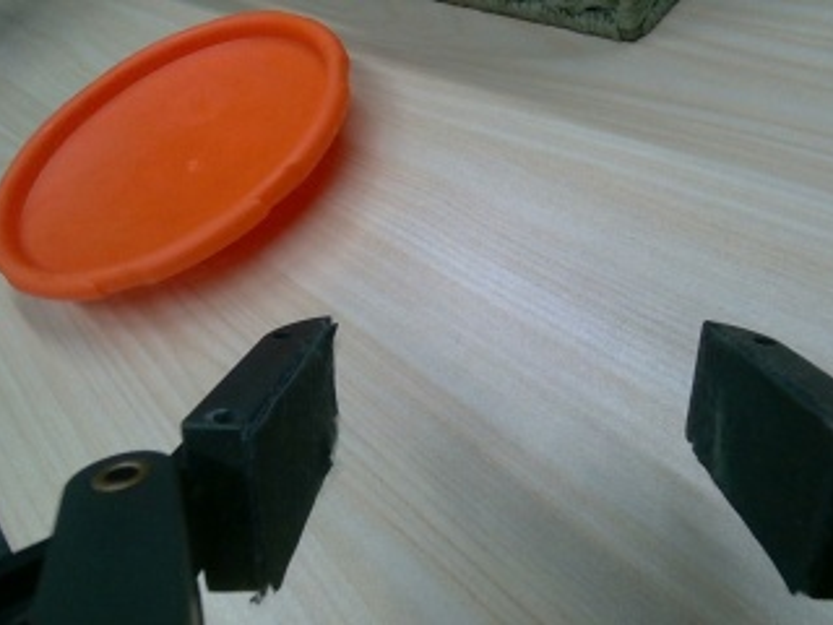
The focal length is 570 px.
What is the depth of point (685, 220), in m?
0.156
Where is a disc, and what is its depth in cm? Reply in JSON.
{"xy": [167, 149], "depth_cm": 23.6}
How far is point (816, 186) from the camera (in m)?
0.151
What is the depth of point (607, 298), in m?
0.150
